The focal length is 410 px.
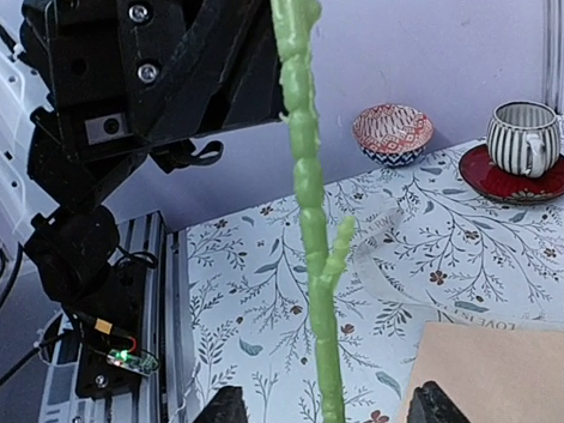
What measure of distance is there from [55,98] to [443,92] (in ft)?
1.993

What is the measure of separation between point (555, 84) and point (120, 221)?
0.798m

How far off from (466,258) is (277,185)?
326 millimetres

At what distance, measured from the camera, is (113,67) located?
0.136 meters

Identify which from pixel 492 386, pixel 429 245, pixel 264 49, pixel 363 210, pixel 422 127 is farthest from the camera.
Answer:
pixel 422 127

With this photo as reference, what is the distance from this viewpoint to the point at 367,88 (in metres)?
0.580

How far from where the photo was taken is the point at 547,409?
0.230 metres

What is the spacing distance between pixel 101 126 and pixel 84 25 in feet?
0.123

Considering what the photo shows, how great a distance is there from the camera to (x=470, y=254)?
0.389 metres

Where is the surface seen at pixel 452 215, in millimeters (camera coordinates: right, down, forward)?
(198, 5, 448)

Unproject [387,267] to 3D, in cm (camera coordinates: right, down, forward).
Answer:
(10.7, 5.8, 40.5)

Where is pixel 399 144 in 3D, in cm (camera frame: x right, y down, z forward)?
(16.1, -9.2, 54.0)

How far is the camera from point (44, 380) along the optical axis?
362mm

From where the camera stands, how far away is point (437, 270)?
1.261 feet

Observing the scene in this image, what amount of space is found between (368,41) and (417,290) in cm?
36.5

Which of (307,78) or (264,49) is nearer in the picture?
(307,78)

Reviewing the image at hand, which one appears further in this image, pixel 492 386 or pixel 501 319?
pixel 501 319

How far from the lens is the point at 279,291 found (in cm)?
41.4

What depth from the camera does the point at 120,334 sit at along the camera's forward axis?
1.117 ft

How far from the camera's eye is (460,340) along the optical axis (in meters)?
0.307

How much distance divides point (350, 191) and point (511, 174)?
0.218 m

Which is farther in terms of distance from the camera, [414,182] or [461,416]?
[414,182]

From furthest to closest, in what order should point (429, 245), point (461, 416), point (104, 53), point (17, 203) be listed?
point (429, 245), point (17, 203), point (104, 53), point (461, 416)
